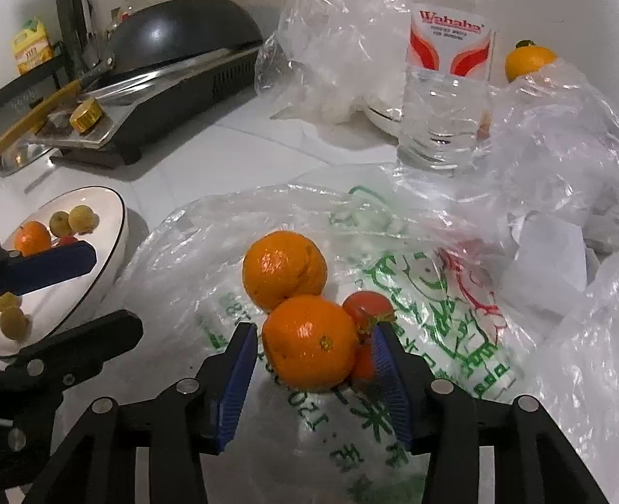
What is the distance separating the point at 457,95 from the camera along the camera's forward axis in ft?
0.536

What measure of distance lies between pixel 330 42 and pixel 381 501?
30.4 centimetres

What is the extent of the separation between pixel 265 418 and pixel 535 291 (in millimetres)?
153

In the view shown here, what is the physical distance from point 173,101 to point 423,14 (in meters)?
0.295

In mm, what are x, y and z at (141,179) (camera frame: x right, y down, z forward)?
(-182, -78, 284)

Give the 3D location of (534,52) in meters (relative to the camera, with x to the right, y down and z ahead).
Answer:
(0.301, -0.267, 0.248)

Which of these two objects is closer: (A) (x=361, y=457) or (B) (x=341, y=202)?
(A) (x=361, y=457)

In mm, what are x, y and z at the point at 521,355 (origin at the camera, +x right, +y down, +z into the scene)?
(117, 58, 128)

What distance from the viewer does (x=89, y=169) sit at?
0.320m

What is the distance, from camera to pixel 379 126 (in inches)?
11.85

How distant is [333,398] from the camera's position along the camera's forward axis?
0.445 ft

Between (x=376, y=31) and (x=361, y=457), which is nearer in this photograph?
(x=361, y=457)

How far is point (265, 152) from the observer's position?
0.986ft

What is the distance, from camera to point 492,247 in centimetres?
12.3

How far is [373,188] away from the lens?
6.86 inches

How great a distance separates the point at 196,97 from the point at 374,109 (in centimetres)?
24.0

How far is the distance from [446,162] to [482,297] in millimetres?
110

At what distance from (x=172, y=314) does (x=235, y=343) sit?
2.80 inches

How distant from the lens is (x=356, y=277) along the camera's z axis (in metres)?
0.179

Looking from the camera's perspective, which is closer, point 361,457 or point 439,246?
point 361,457

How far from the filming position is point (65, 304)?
0.543 feet

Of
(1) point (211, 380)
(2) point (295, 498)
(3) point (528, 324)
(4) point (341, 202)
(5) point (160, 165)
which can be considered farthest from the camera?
(5) point (160, 165)

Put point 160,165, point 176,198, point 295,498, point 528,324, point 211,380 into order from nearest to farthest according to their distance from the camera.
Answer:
point 211,380 < point 295,498 < point 528,324 < point 176,198 < point 160,165
